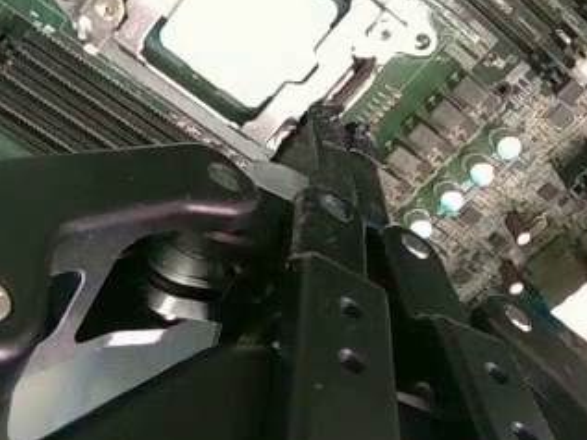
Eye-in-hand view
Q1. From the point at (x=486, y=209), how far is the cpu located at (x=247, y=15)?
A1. ~0.110 meters

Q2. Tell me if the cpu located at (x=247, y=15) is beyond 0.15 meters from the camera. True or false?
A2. true

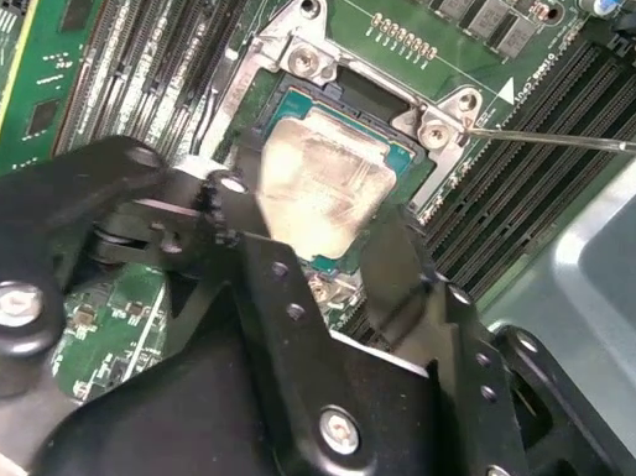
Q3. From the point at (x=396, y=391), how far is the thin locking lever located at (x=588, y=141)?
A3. ~0.075 meters

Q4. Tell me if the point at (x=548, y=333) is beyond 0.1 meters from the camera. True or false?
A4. true

